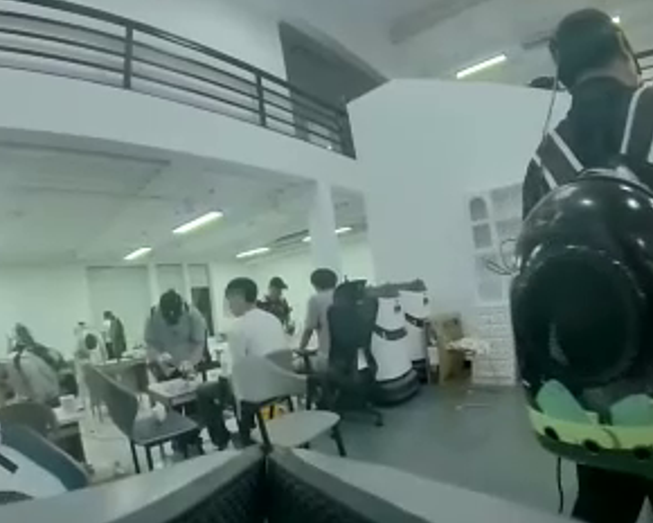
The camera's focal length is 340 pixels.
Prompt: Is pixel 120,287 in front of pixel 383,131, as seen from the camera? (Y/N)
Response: N.

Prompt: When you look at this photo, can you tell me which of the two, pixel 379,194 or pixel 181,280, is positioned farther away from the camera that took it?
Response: pixel 181,280

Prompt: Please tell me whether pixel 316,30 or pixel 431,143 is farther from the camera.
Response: pixel 316,30

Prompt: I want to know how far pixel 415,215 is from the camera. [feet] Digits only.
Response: 14.8

